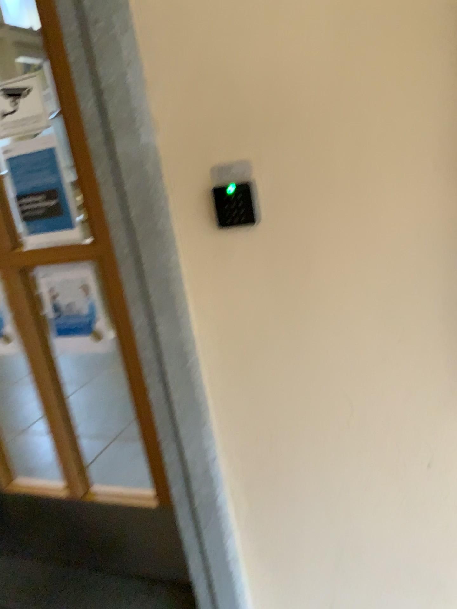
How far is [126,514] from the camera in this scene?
1.73 m

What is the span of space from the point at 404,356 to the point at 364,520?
16.2 inches

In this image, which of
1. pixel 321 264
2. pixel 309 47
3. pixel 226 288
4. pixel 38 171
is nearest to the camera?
pixel 309 47

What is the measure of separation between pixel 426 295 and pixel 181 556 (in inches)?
51.0

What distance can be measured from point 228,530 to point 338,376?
51cm

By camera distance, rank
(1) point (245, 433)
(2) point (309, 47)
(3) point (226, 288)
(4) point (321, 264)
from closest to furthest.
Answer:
(2) point (309, 47) → (4) point (321, 264) → (3) point (226, 288) → (1) point (245, 433)

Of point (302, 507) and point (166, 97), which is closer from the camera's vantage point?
point (166, 97)

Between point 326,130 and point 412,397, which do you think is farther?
point 412,397

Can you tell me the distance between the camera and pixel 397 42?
2.79ft

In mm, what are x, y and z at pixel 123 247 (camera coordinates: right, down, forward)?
(-223, -109, 1098)

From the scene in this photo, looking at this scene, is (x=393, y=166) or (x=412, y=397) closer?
(x=393, y=166)

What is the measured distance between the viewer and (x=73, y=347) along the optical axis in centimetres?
163

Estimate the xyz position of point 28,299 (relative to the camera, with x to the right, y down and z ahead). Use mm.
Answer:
(-650, 6, 1664)

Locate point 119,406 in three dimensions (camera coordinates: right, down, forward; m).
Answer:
(-0.68, 0.69, 3.20)

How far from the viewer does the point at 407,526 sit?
1.11m

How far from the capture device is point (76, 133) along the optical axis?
1.15 meters

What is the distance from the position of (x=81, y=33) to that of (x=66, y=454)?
51.9 inches

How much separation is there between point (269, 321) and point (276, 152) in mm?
344

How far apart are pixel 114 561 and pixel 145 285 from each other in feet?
4.15

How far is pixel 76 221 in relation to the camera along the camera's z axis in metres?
1.47

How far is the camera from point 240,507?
1236 millimetres

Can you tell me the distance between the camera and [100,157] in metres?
1.05

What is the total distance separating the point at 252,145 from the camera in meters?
0.98
